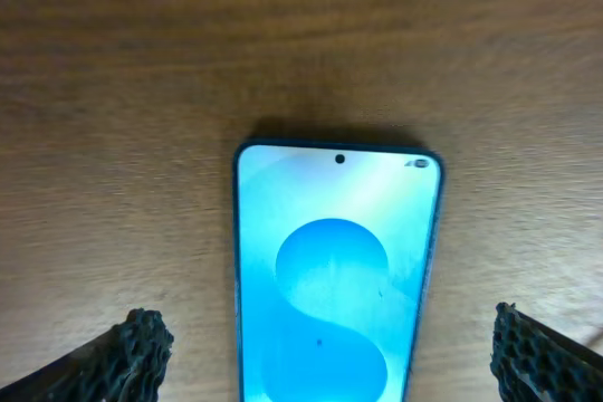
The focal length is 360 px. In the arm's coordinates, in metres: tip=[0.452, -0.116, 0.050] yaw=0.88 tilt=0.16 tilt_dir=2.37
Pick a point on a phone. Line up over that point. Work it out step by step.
Phone: at (336, 210)
Spot straight below the gripper: (329, 257)
Error right in the image ≈ 0.003 m
Error up in the image ≈ 0.019 m
Image right, in the arm's axes = (cos(yaw), sin(yaw)) = (cos(0.88), sin(0.88)) = (0.637, 0.771)
Image up, in the arm's axes = (-sin(yaw), cos(yaw)) = (-0.771, 0.637)
Move = error right × image right + error up × image up = 0.003 × (0.637, 0.771) + 0.019 × (-0.771, 0.637) = (-0.013, 0.014) m
Target = tip + move = (0.452, -0.116) + (-0.013, 0.014) = (0.439, -0.102) m
Length of the move = √((-0.013)² + 0.014²) = 0.019 m
Lined up to begin with (within 0.02 m)? 0.019 < 0.02, so yes
